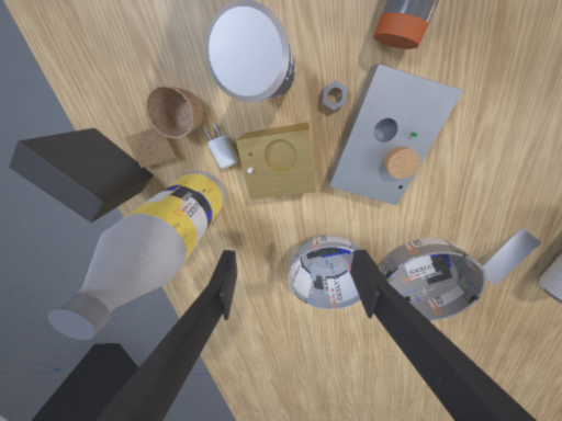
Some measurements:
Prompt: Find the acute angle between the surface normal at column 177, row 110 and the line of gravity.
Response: ~0 deg

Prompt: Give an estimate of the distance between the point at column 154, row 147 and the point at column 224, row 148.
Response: ~10 cm

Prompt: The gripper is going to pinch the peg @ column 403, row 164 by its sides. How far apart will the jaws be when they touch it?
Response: ~3 cm

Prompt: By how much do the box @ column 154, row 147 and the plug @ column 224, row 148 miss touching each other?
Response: ~5 cm

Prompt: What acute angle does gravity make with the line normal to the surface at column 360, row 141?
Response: ~0 deg

